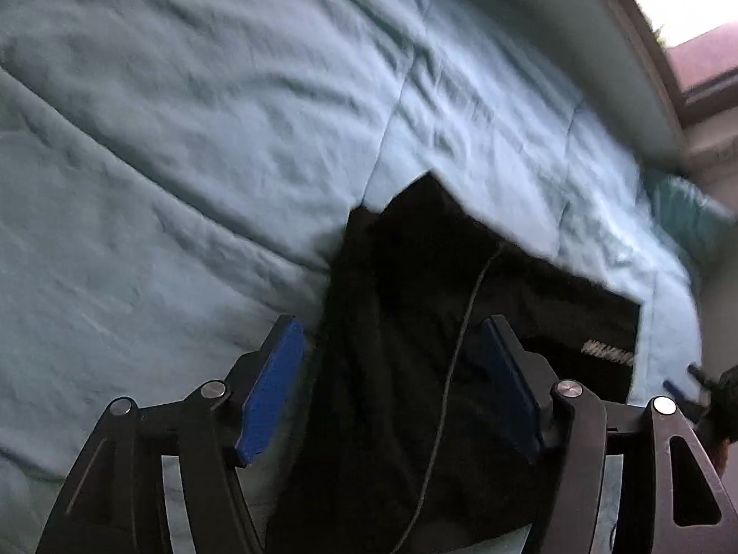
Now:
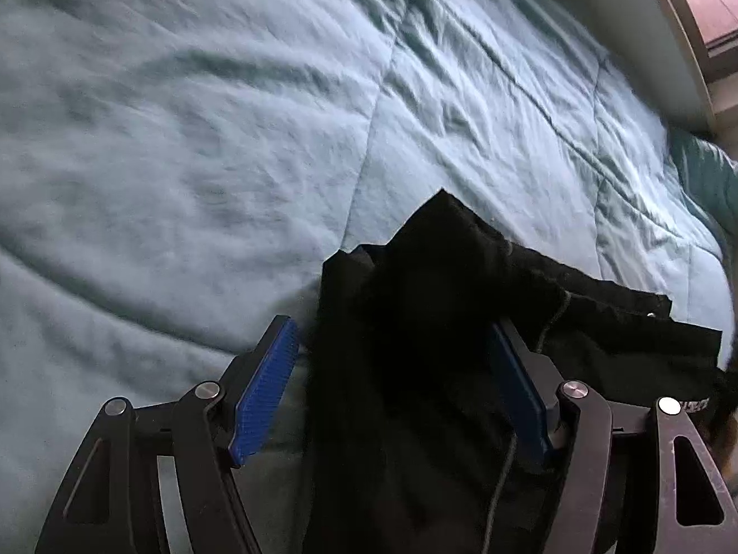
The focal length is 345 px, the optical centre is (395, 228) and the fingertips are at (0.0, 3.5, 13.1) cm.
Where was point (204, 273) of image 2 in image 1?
[278, 206]
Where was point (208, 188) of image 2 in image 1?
[283, 157]
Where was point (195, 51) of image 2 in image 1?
[279, 74]
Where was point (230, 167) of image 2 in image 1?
[297, 148]
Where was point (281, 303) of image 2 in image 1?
[318, 236]
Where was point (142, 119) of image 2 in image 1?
[244, 109]
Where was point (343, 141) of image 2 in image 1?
[365, 146]
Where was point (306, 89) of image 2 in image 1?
[344, 110]
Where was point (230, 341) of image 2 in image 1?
[286, 250]
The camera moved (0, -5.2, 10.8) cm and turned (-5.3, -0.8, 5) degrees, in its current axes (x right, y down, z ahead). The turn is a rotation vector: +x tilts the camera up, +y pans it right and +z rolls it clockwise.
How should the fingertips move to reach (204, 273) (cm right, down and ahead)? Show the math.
Same point in image 1: (278, 206)
Lens distortion: large, but it mostly cancels out here
Corrected for the turn = (278, 206) rotated by (5.3, 0.8, -5) degrees = (279, 184)
Disparity in y = 184 - 273 = -89 px
Pixels from centre = 184 - 228 = -44 px
Depth = (focal length * move down - pixels from centre * move ahead) / disparity = (345 * (-5.2) - (-44) * 10.8) / (-89) = (-1794 - (-475.2)) / (-89) = -1318.8 / (-89) = 14.8 cm
Right of the camera ~ -9.2 cm
Down from the camera ~ 2.1 cm
Offset = (right, down, depth) - fingertips = (-9.2, 2.1, 14.8) - (0.0, 3.5, 13.1) = (-9.2, -1.4, 1.7) cm
Would closing now pinch that exact spot? no
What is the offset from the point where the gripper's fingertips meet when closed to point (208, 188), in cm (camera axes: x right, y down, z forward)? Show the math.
Same point in image 1: (283, 157)
Lens distortion: too large to triangulate
Estimated depth ~ 14.7 cm
Right of the camera ~ -8.9 cm
Down from the camera ~ -1.9 cm
Offset = (right, down, depth) - fingertips = (-8.9, -1.9, 14.7) - (0.0, 3.5, 13.1) = (-8.9, -5.4, 1.6) cm
Would closing now pinch that exact spot? no
